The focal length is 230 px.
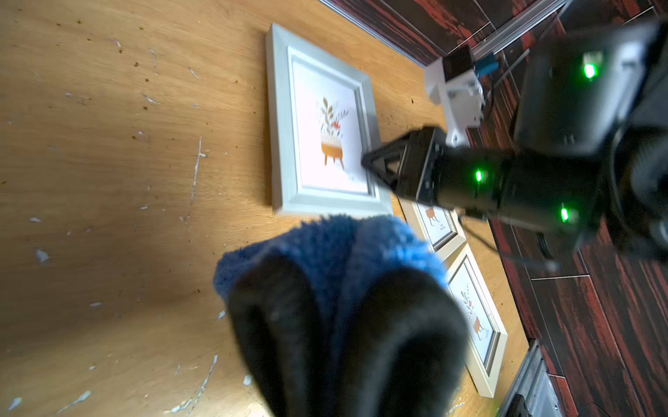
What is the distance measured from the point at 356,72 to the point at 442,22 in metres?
0.38

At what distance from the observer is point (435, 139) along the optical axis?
22.6 cm

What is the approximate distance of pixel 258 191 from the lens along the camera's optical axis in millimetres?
235

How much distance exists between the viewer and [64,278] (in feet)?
0.46

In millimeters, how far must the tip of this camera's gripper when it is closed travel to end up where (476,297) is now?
451

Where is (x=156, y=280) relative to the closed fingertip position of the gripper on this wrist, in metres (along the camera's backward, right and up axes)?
(-0.073, -0.132, 0.003)

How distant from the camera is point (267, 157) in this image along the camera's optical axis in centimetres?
25.2

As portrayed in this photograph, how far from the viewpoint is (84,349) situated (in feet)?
0.46

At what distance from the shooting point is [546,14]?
54.8 cm

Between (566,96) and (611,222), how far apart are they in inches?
3.61

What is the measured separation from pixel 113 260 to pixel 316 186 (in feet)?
0.53

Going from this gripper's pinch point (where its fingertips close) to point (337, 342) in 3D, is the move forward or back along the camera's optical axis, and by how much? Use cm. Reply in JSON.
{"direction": "back", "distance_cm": 3.6}

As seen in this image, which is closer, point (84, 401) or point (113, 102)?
point (84, 401)

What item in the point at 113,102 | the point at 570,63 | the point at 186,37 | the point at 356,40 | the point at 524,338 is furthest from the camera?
the point at 524,338

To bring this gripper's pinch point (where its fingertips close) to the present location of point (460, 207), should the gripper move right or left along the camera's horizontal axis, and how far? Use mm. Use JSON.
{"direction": "right", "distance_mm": 112}

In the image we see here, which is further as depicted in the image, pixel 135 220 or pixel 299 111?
pixel 299 111

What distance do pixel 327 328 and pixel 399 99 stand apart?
0.51 metres

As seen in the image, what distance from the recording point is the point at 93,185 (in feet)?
0.53

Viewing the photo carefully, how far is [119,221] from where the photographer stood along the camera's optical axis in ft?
0.54

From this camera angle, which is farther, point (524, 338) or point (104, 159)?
point (524, 338)

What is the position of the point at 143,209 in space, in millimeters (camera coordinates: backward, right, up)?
(-174, -147, 0)

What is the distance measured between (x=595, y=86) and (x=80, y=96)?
0.32 meters

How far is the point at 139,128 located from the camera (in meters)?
0.18

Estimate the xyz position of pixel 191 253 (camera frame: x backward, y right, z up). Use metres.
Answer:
(-0.185, -0.118, -0.033)

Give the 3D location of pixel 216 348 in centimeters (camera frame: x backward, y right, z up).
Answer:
(-17.9, -9.5, -10.0)

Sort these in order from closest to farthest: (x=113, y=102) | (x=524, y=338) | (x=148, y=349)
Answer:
(x=148, y=349)
(x=113, y=102)
(x=524, y=338)

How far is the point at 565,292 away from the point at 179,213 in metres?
0.78
